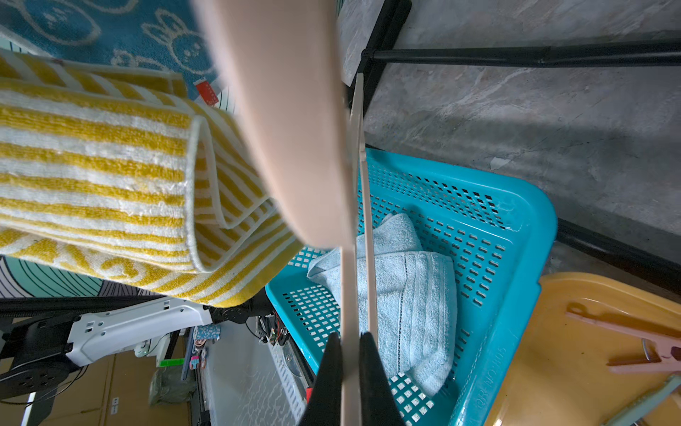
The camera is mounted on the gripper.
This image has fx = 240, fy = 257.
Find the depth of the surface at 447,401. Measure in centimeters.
The surface at 447,401 sits about 27 cm away.
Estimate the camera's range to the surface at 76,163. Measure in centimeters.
I'd estimate 9 cm.
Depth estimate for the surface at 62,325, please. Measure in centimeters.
That's 39 cm.
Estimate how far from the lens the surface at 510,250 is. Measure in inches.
It's about 10 in away.
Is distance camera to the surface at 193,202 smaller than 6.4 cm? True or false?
false
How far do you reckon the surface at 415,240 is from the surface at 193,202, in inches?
~11 in
